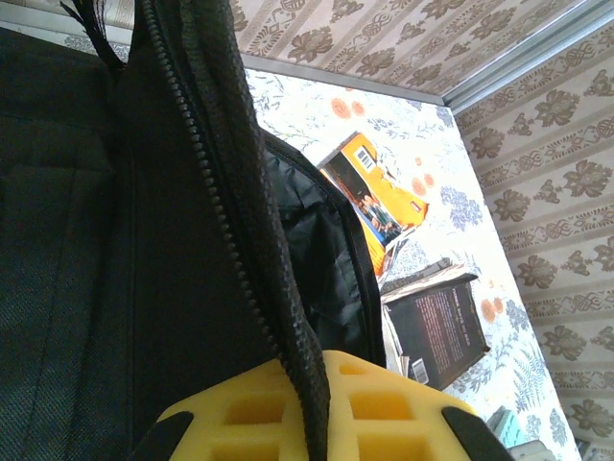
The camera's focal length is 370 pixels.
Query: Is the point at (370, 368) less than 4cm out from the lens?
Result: No.
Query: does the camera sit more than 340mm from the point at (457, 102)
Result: Yes.
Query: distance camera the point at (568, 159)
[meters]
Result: 0.676m.
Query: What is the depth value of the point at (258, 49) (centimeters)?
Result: 49.4cm.
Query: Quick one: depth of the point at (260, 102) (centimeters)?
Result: 45.7cm.
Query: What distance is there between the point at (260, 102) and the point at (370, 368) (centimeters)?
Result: 42.8cm.
